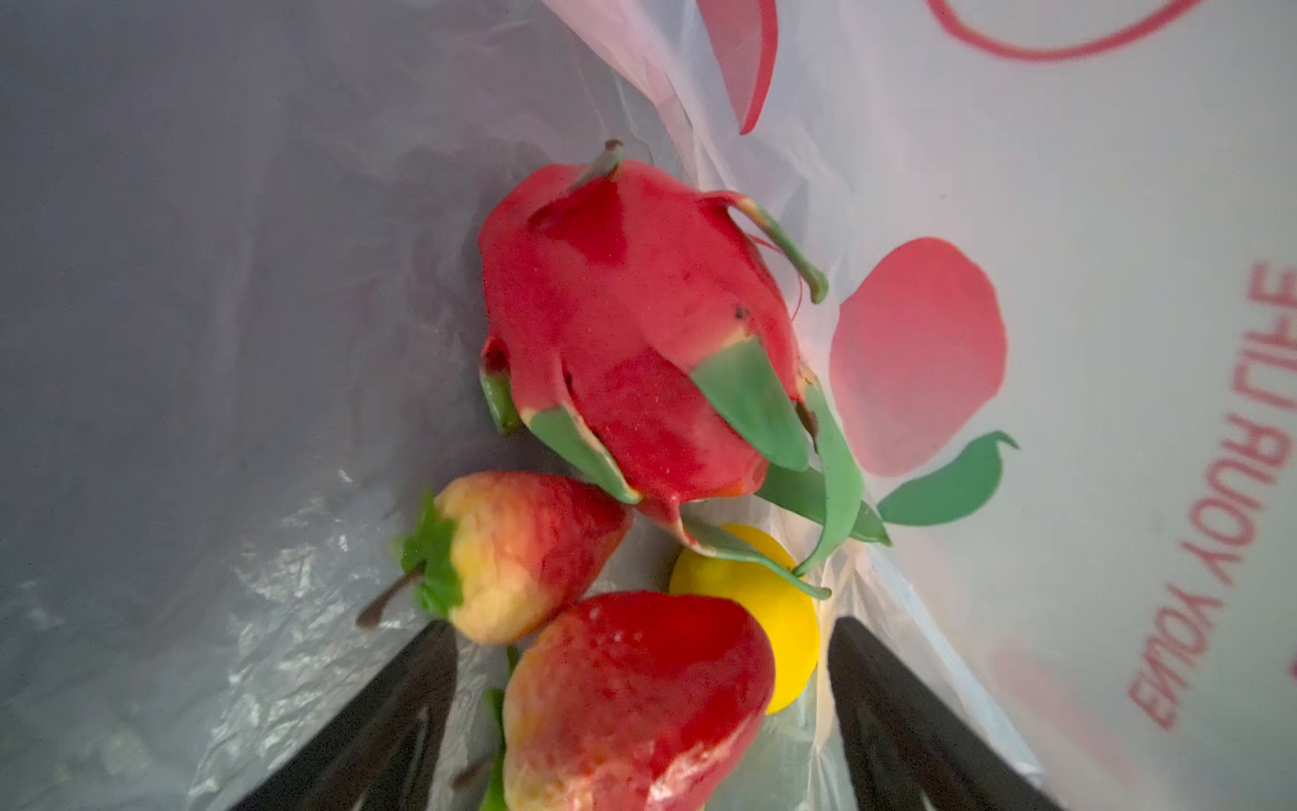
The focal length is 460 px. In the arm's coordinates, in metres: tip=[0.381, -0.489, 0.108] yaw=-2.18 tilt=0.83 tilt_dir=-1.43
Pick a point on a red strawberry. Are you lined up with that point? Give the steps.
Red strawberry: at (642, 685)
Where the gripper would land if lowered straight down: (581, 623)
Gap right in the image ≈ 0.004 m
Gap up in the image ≈ -0.009 m
Image right, in the arm's axes = (cos(yaw), sin(yaw)) = (cos(-2.18), sin(-2.18)) = (-0.572, -0.820)
Image up, in the arm's axes = (-sin(yaw), cos(yaw)) = (0.820, -0.572)
Move = gap right × image right + gap up × image up = 0.004 × (-0.572, -0.820) + (-0.009) × (0.820, -0.572) = (-0.010, 0.002) m
Target = tip + move = (0.381, -0.489) + (-0.010, 0.002) = (0.371, -0.487) m
Length of the move = √((-0.010)² + 0.002²) = 0.010 m
Lined up (within 0.02 m)? 0.010 < 0.02, so yes
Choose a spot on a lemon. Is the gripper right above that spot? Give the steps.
Lemon: at (750, 584)
Where the gripper would land if lowered straight down: (581, 623)
Gap right in the image ≈ 0.090 m
Gap up in the image ≈ -0.014 m, after correcting for the viewing angle (in raw pixels, the point is above the landing spot)
Image right, in the arm's axes = (cos(yaw), sin(yaw)) = (cos(-2.18), sin(-2.18)) = (-0.572, -0.820)
Image up, in the arm's axes = (-sin(yaw), cos(yaw)) = (0.820, -0.572)
Move = gap right × image right + gap up × image up = 0.090 × (-0.572, -0.820) + (-0.014) × (0.820, -0.572) = (-0.063, -0.066) m
Target = tip + move = (0.381, -0.489) + (-0.063, -0.066) = (0.318, -0.555) m
Length of the move = √((-0.063)² + (-0.066)²) = 0.091 m
Lined up (within 0.02 m)? 0.091 ≥ 0.02, so no
